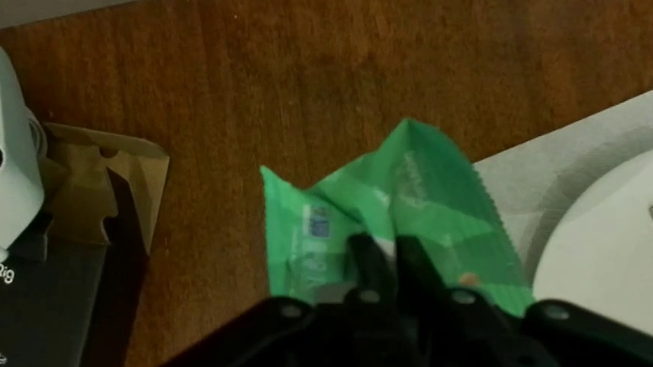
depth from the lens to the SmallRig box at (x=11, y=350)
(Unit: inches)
10.4
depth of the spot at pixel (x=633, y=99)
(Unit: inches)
14.0
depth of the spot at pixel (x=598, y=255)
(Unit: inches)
12.7
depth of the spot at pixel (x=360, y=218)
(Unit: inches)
6.5
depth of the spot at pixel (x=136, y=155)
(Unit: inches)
13.9
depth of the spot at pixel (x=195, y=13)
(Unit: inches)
14.9
